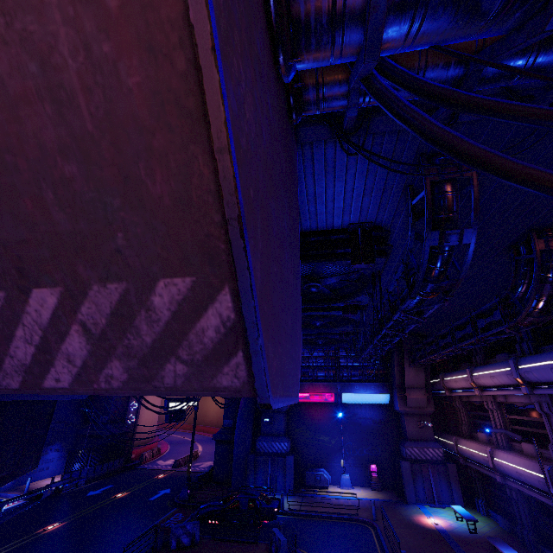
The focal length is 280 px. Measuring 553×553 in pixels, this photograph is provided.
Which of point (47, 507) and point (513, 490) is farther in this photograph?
point (47, 507)

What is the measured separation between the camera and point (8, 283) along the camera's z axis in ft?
5.48

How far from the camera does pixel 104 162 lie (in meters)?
1.32

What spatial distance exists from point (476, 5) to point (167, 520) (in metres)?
26.1

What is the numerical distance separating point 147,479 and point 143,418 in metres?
11.3

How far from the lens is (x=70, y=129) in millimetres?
1285

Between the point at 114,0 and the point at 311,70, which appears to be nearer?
the point at 114,0

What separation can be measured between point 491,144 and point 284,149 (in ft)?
19.0

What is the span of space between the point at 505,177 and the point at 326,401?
2933cm

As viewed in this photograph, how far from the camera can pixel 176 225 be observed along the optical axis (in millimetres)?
1394

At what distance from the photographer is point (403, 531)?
55.1 feet

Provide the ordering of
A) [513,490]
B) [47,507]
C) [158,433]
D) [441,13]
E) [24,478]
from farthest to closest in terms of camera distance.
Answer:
[158,433] → [24,478] → [47,507] → [513,490] → [441,13]

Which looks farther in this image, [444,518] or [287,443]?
[287,443]

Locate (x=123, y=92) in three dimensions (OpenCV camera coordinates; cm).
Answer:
(-66, -80, 120)

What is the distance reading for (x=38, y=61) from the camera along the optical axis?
120 centimetres

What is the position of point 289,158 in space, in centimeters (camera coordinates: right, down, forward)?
(17, -161, 377)

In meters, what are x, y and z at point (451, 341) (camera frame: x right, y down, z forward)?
(9.92, 3.70, 15.68)

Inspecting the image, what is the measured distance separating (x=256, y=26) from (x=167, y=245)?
168 cm

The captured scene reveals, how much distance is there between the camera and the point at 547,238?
9.22 m

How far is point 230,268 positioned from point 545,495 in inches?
802

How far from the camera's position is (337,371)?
92.6 feet

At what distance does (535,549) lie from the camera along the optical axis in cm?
1462

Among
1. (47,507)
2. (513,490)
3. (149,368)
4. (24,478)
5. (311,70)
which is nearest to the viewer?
(149,368)
